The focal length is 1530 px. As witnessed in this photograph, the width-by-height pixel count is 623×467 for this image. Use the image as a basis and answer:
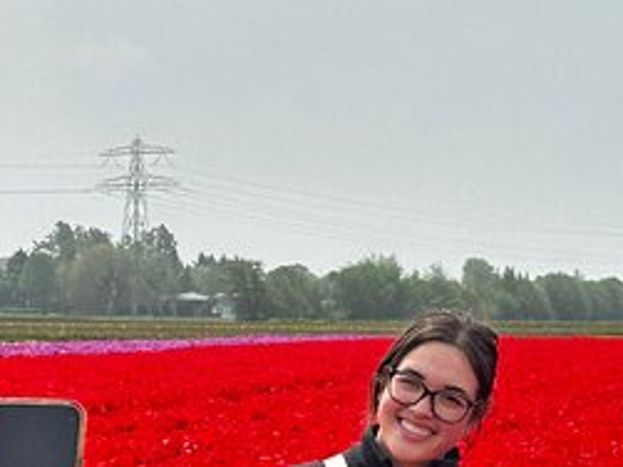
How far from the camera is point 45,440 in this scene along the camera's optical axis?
1.76 metres

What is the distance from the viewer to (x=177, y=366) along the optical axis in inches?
904

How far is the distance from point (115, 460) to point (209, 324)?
180ft

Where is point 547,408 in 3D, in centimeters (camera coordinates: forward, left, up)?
(1732, -261, -195)

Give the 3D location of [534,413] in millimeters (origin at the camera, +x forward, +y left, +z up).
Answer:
(16414, -2346, -1903)

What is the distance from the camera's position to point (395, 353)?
12.1 feet

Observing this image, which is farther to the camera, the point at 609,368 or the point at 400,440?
the point at 609,368

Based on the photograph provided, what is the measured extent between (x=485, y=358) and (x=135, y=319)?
68707 millimetres

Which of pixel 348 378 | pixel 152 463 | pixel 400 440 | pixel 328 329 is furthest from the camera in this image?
pixel 328 329

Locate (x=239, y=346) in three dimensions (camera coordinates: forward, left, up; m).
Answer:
(33.18, 1.56, -2.45)

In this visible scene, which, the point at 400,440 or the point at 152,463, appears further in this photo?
the point at 152,463

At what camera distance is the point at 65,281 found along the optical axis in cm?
7795

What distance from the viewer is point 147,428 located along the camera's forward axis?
1412 cm

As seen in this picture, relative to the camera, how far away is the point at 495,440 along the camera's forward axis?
13.0 meters

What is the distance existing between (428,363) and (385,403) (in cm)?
14

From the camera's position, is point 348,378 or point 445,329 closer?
point 445,329

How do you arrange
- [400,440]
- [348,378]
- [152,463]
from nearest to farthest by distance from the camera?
[400,440]
[152,463]
[348,378]

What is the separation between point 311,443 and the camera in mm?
12284

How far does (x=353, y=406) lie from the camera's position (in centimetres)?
1739

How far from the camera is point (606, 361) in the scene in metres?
28.3

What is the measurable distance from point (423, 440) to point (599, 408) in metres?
14.2

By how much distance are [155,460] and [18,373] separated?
8779 mm

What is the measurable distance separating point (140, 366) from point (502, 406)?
277 inches
